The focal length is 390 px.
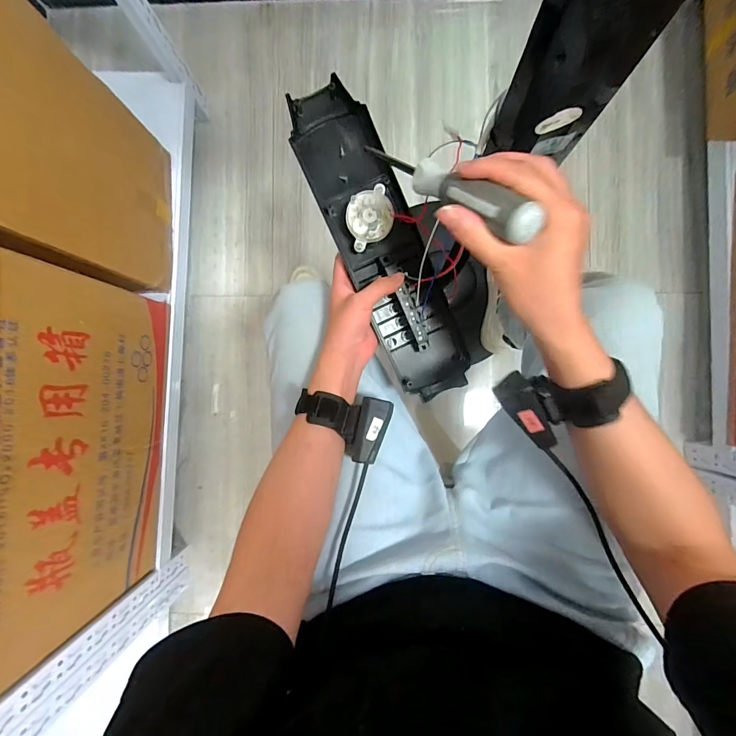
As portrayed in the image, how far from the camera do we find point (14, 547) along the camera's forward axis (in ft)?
1.700

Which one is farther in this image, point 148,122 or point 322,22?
point 322,22

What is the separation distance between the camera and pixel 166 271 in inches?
33.48

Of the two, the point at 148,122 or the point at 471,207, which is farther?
the point at 148,122

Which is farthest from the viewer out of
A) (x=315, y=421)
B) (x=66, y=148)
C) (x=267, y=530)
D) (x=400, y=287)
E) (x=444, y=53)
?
(x=444, y=53)

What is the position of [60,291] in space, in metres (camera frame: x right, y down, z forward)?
(-0.455, -0.113, 0.581)

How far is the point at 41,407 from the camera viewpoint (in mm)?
549

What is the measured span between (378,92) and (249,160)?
382mm

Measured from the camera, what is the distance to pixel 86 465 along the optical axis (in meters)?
0.636

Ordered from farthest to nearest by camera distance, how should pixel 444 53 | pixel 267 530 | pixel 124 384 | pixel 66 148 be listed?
pixel 444 53
pixel 124 384
pixel 66 148
pixel 267 530

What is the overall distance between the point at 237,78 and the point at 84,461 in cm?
104.1

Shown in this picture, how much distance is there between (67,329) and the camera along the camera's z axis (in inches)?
23.34

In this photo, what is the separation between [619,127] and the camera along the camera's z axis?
1072 millimetres

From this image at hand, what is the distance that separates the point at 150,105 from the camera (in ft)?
2.850

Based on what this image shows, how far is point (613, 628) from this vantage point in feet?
1.225

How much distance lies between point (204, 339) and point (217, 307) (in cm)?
9.0

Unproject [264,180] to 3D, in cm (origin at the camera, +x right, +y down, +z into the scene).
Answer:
(-27.6, -50.2, 105.2)

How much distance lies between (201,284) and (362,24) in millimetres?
806

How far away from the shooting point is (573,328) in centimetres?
29.0

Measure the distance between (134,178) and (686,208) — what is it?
1259 mm

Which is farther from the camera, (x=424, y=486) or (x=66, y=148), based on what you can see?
(x=66, y=148)

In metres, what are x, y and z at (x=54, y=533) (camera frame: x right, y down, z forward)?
(-0.465, 0.246, 0.583)

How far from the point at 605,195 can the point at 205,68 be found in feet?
3.711
